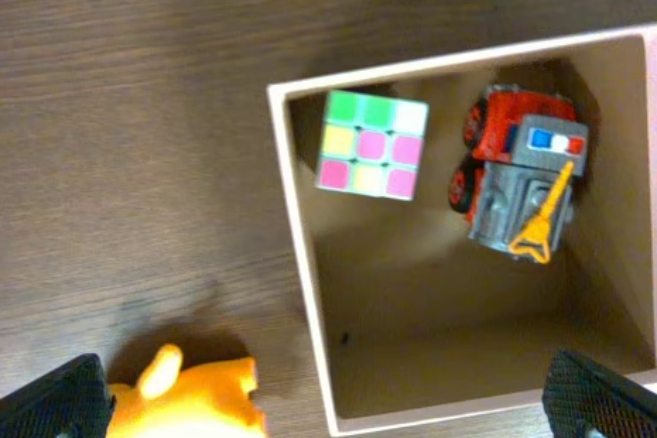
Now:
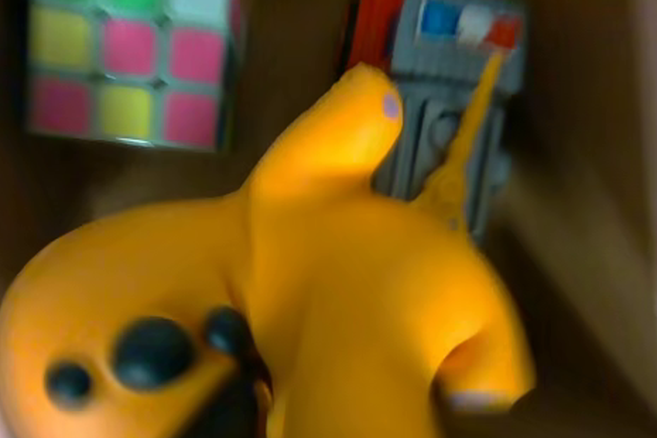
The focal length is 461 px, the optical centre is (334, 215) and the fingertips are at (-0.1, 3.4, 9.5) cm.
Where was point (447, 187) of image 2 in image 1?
[538, 228]
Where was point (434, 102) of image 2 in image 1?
[534, 180]
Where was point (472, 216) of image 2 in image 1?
[547, 241]
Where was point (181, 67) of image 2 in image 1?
[398, 156]
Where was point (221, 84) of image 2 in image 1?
[417, 165]
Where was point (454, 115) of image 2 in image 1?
[545, 188]
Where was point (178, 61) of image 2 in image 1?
[396, 153]
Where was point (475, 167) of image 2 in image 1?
[554, 218]
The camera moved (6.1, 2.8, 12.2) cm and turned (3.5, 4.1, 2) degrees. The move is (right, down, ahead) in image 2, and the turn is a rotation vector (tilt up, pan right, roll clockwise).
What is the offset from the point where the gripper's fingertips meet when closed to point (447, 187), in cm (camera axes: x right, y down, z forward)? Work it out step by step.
Same point in image 1: (538, 228)
Lens distortion: small
With the camera's turn undone = (538, 228) rotated by (-3.5, -4.1, -2) degrees = (501, 249)
Parallax in y = 249 - 187 = 62 px
Pixels from centre = 249 - 215 = 34 px
Depth = (focal length * move down - pixels from centre * move ahead) / parallax = (461 * 2.8 - 34 * 12.2) / 62 = (1290.8 - 414.8) / 62 = 876 / 62 = 14.1 cm
Right of the camera = (x - centre x) * depth / focal length = (447 - 334) * 14.1 / 461 = 3.5 cm
Down from the camera = (y - centre y) * depth / focal length = (187 - 215) * 14.1 / 461 = -0.9 cm
From the fingertips = (right, down, depth) - fingertips = (3.5, -0.9, 14.1) - (-0.1, 3.4, 9.5) = (3.6, -4.3, 4.6) cm
Would the fingertips close on that exact spot? no
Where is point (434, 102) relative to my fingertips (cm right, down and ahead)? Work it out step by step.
Same point in image 1: (534, 180)
Lens distortion: small
With the camera's turn undone = (534, 180) rotated by (-3.5, -4.1, -2) degrees = (495, 203)
Parallax in y = 203 - 102 = 101 px
Pixels from centre = 203 - 215 = -12 px
Depth = (focal length * move down - pixels from centre * move ahead) / parallax = (461 * 2.8 - (-12) * 12.2) / 101 = (1290.8 - (-146.4)) / 101 = 1437.2 / 101 = 14.2 cm
Right of the camera = (x - centre x) * depth / focal length = (434 - 334) * 14.2 / 461 = 3.1 cm
Down from the camera = (y - centre y) * depth / focal length = (102 - 215) * 14.2 / 461 = -3.5 cm
From the fingertips = (right, down, depth) - fingertips = (3.1, -3.5, 14.2) - (-0.1, 3.4, 9.5) = (3.2, -6.9, 4.7) cm
Would the fingertips close on that exact spot? no
